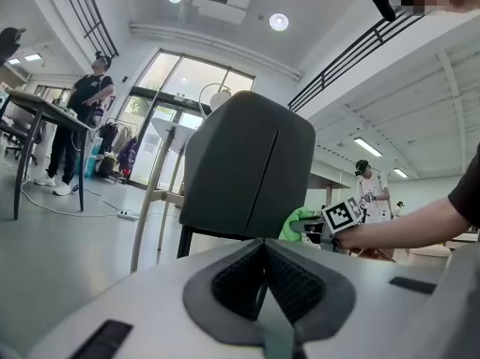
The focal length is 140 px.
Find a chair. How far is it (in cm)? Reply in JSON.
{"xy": [247, 176], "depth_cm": 39.0}
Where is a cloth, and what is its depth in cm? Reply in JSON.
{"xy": [288, 230], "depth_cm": 41.8}
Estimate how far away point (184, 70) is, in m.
3.733
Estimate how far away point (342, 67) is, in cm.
227.7
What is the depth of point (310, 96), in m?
3.360
